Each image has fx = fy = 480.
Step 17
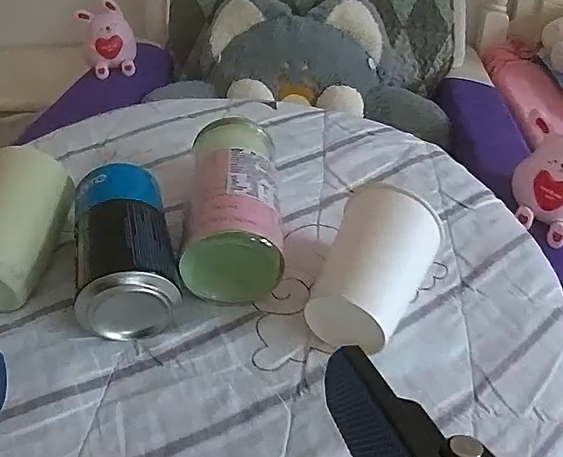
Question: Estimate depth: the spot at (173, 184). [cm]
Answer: 40.5

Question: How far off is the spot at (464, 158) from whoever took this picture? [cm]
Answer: 77.3

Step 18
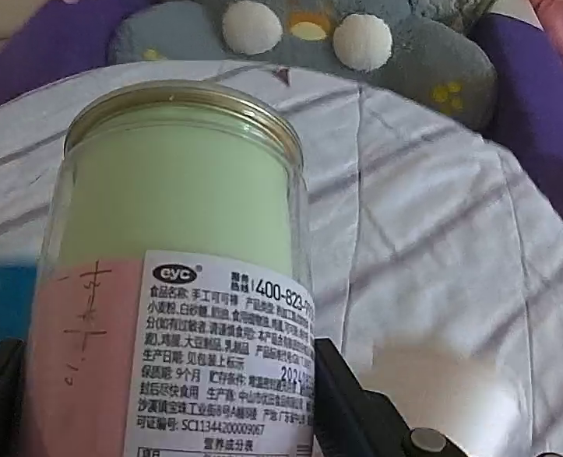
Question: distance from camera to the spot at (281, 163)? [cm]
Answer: 11.4

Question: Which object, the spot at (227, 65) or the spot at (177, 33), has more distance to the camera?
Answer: spot at (177, 33)

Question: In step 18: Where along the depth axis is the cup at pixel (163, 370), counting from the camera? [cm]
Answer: 7.5

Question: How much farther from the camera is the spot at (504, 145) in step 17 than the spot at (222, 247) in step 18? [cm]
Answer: 66.5

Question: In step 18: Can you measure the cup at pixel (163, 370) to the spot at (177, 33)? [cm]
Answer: 71.5

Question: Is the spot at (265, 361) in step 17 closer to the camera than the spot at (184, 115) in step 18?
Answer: Nope

